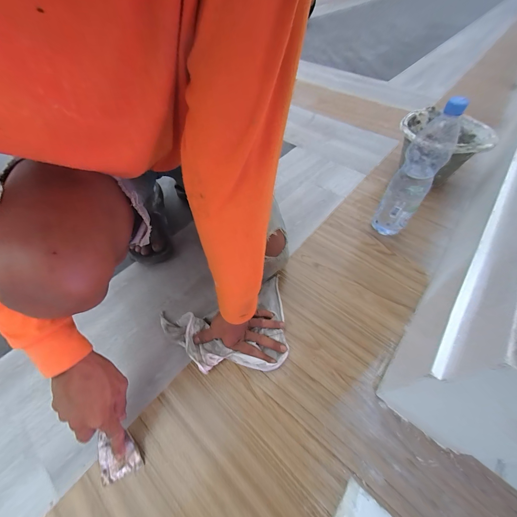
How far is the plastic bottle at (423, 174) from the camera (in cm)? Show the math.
Endpoints: (464, 97), (377, 232)
Physical size: about 37.9 cm
Apparent size = sqrt((464 - 377)^2 + (232 - 97)^2) = 161 px
Focal length: about 240 px
Distance = focal length * physical size / apparent size = 240 * 37.9 / 161 = 56.5 cm
